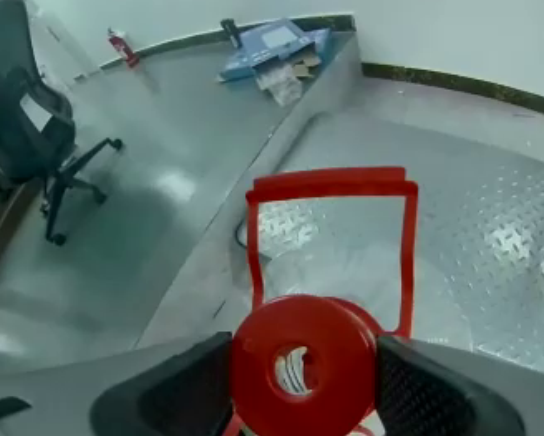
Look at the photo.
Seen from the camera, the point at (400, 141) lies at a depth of 77 cm.
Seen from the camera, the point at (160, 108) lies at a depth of 137 cm.
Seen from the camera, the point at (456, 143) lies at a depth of 68 cm.
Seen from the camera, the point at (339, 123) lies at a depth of 92 cm.
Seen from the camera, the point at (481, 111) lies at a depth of 88 cm.
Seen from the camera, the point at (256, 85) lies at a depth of 109 cm.
